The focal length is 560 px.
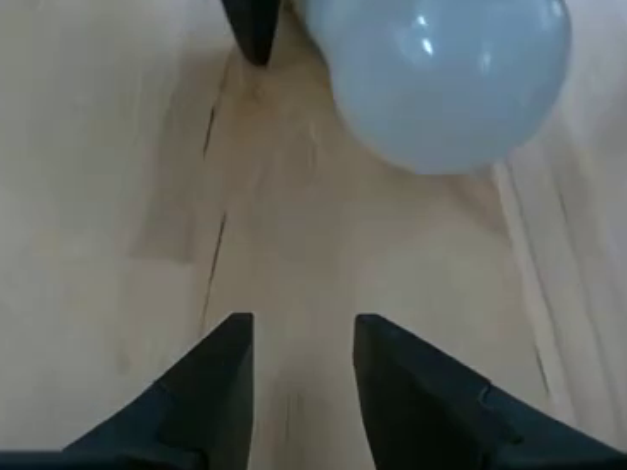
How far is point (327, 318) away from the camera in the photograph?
0.132 metres

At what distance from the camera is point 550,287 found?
0.165m

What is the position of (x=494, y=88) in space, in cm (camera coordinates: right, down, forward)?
(4.1, -3.4, 13.3)

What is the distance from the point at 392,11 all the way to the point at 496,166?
6.9 cm

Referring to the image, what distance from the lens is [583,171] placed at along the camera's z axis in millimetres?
197

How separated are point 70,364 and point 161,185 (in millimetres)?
48

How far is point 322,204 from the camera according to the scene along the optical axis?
0.148 m

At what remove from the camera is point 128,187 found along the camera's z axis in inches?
5.08

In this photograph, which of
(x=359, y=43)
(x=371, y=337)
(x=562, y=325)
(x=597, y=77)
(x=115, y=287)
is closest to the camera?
(x=371, y=337)

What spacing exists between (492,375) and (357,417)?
4.0cm

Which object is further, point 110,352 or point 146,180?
point 146,180

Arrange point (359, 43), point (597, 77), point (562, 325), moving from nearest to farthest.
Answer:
point (359, 43) < point (562, 325) < point (597, 77)

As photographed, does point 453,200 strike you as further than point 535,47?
Yes

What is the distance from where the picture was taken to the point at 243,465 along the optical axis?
8.5cm

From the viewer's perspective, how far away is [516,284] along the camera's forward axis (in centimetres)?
16.0

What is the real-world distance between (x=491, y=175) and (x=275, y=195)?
2.91 inches

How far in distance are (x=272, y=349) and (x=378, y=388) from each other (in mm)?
38

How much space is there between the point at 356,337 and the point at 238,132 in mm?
70

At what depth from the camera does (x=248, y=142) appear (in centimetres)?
14.9

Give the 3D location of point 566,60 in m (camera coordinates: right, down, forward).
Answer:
(0.062, -0.043, 0.144)

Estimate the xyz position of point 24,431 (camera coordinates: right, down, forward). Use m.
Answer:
(-0.054, 0.037, 0.097)

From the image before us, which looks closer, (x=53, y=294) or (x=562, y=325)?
(x=53, y=294)

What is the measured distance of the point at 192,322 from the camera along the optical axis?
119mm
